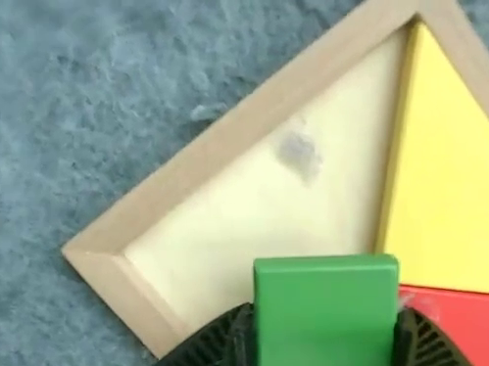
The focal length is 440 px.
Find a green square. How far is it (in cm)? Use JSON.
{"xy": [326, 308], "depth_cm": 10.7}
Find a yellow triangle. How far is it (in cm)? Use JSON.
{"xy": [467, 225], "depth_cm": 12.1}
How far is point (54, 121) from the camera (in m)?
0.120
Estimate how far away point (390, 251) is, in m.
0.121
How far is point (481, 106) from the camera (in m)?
0.116
